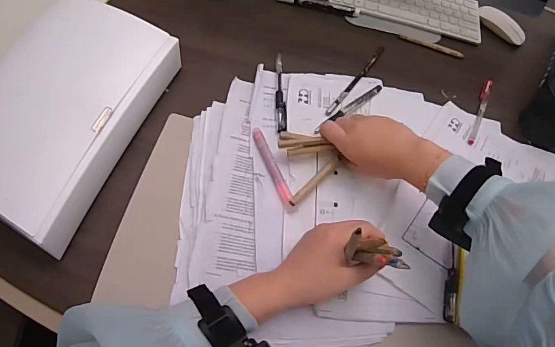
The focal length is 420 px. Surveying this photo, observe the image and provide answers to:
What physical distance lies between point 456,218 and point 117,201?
0.37 m

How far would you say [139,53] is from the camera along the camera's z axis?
48.5cm

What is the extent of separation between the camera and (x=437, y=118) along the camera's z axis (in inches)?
22.06

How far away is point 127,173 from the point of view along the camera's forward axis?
488mm

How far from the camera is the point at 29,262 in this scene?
42.6cm

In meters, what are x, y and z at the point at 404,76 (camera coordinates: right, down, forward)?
(0.192, -0.143, 0.598)

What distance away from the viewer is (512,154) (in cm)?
54.1

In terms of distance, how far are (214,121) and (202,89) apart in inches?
2.18

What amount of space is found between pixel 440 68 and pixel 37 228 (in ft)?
1.98

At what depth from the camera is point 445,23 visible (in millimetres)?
656

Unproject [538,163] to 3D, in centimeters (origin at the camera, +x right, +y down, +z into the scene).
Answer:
(38.3, 0.0, 53.2)

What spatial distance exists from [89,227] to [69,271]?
57 millimetres

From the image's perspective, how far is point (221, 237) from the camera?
453 mm

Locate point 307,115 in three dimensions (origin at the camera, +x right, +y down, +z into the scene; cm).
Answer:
(3.9, -7.7, 55.1)

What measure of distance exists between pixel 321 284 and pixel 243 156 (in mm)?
196

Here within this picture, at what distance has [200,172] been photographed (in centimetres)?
49.3

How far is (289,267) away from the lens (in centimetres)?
38.4

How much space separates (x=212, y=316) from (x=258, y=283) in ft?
0.17
